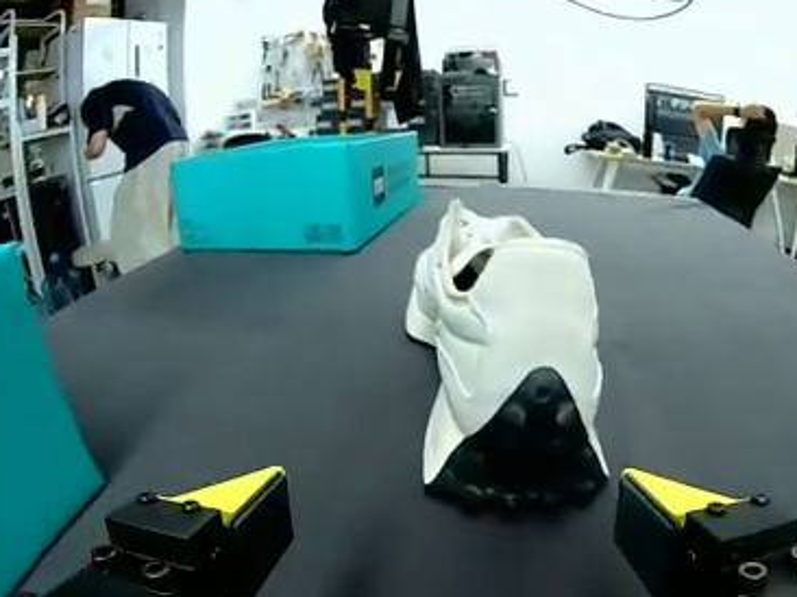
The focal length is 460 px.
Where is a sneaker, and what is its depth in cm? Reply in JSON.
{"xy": [506, 308], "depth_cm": 17.2}
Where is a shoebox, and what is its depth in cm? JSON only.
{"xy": [312, 192], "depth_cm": 54.9}
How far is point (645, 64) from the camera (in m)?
2.722
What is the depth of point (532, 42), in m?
2.808
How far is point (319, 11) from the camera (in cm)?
297.6
